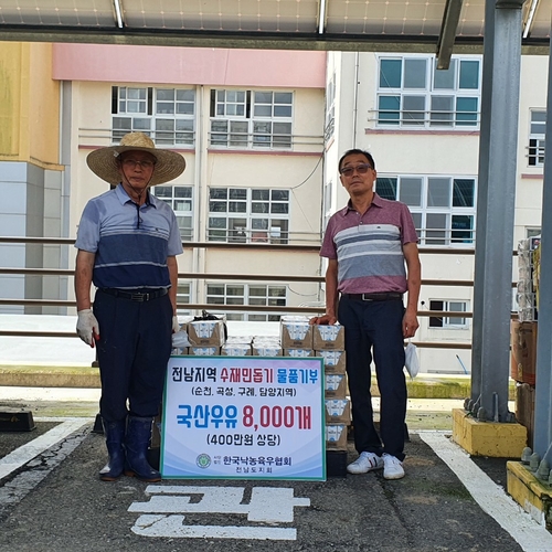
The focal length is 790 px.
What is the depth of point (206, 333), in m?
4.980
